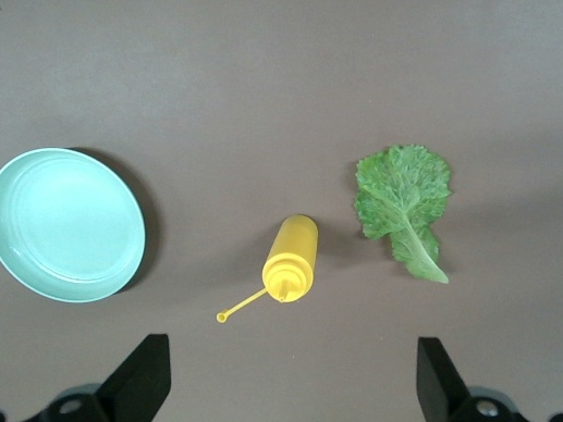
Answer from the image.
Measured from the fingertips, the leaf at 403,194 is 34.7 cm away.
